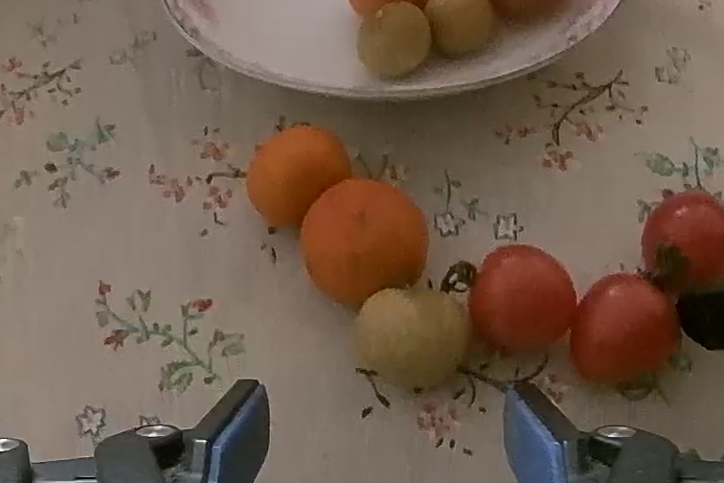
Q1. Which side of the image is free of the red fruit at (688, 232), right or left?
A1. left

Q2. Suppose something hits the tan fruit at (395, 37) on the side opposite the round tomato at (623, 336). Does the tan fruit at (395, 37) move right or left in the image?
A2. right

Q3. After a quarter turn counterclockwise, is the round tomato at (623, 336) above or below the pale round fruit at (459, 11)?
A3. above

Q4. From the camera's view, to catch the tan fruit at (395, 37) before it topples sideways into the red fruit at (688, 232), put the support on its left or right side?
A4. right

